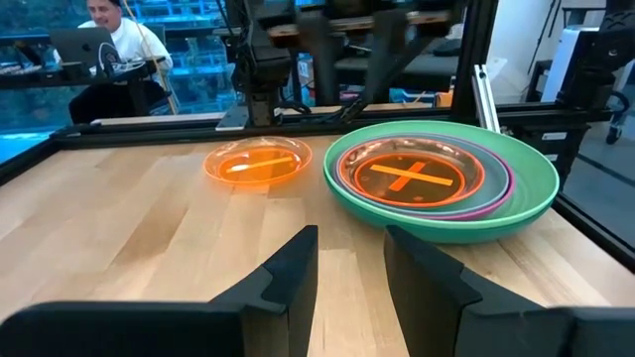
How far does the TCP still need to travel forward to reach the level of the plates @ (x=397, y=216) in centimetres? Format: JSON Answer: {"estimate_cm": 15.9}
With a tolerance of 5 centimeters, is the gripper pointed at the plates @ (x=397, y=216)? Format: JSON Answer: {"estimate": false}
gripper has to go left to reach the orange plate @ (x=409, y=176)? Format: JSON Answer: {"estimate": false}
How far must the jaws travel forward to reach the level of the orange plate @ (x=409, y=176) in centimetres? Format: JSON Answer: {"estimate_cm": 25.0}
